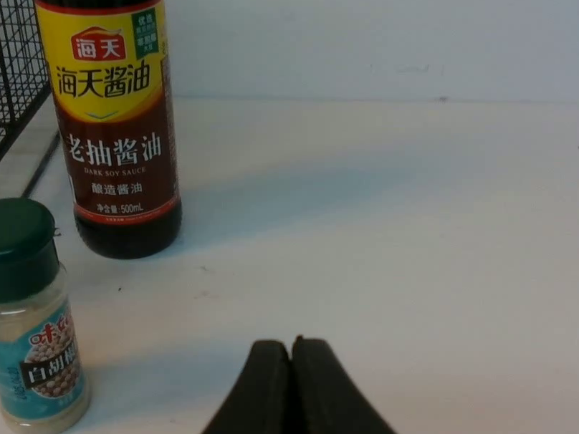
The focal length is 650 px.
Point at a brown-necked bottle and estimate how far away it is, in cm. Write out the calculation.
Location: (112, 114)
Opposite edges: (56, 106), (169, 97)
Span in the image = √((169 − 56)² + (106 − 97)²) = 113 px
True span ≈ 5.9 cm
Distance = focal length × true span / span in the image = 650 × 5.9 / 113 = 33.9 cm
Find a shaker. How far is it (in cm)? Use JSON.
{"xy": [26, 322], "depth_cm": 24.7}
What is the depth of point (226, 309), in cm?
36.1
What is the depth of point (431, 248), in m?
0.411
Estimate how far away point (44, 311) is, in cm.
25.0
